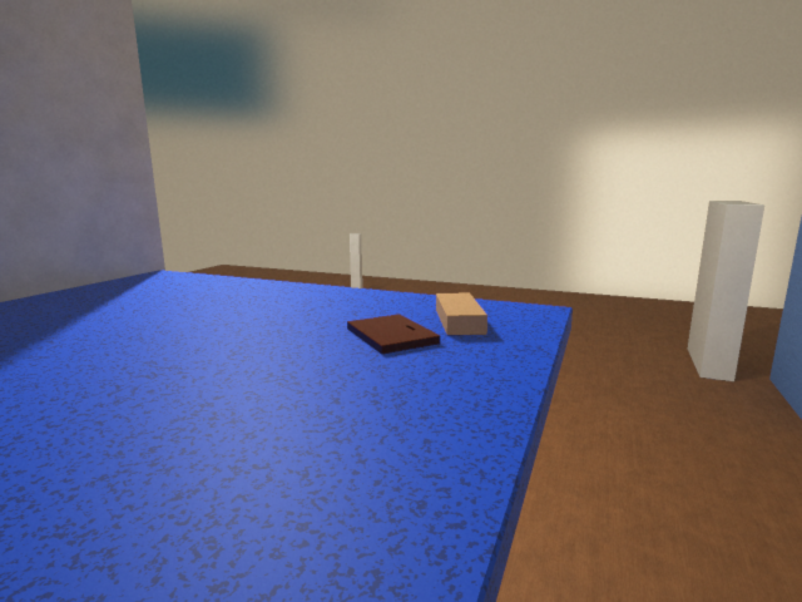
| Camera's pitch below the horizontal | 14° |
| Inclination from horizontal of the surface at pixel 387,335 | 0° |
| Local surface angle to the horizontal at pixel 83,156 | 90° |
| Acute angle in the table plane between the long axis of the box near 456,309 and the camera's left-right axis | 88° |
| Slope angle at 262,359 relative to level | 0° |
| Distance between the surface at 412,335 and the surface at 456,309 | 69 millimetres |
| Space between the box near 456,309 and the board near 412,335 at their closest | 19 millimetres |
